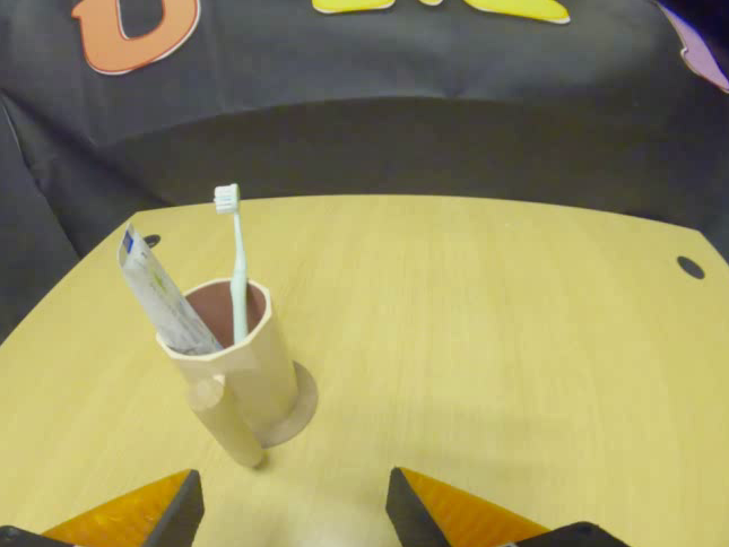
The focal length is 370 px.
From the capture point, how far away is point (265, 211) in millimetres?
481

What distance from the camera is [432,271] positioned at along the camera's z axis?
13.81 inches

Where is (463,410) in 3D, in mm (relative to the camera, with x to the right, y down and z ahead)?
(72, 102, 224)

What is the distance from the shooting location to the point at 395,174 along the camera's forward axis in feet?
1.604

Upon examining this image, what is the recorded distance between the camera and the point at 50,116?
0.422 meters

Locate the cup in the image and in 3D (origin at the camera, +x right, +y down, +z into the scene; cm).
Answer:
(237, 359), at (-6.3, 4.9, 16.9)

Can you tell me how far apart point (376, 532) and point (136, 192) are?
654mm

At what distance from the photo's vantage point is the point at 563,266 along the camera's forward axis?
1.159 ft

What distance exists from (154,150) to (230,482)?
542 mm

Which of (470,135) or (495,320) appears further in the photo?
(470,135)

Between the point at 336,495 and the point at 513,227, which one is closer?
the point at 336,495

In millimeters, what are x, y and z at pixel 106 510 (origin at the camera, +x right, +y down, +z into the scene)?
(-82, 87, 71)

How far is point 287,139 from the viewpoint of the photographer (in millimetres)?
466

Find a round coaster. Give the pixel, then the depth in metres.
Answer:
[300, 405], 0.229 metres

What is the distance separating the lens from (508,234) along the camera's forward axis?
405 millimetres

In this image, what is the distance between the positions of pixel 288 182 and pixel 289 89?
160 millimetres

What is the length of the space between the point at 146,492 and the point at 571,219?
536mm

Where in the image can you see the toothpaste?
(158,297)

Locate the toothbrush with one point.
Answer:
(239, 295)

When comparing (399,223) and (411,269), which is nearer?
(411,269)

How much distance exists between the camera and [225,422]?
0.497ft
